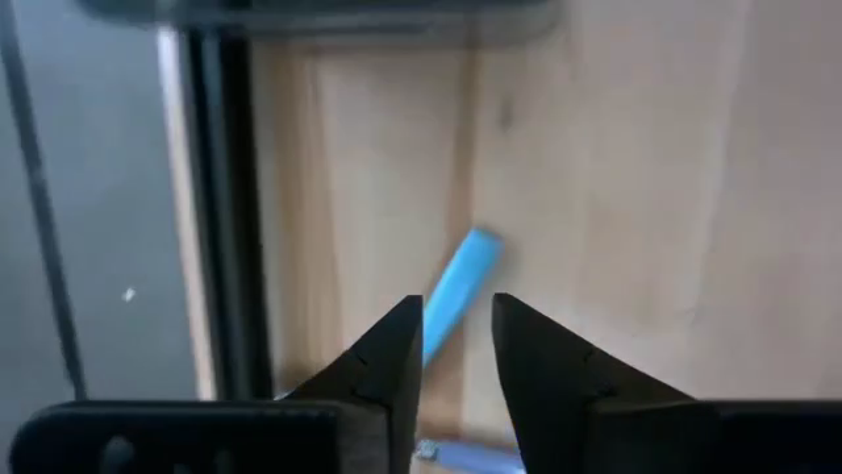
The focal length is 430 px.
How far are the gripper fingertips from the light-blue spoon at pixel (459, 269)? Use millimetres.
63
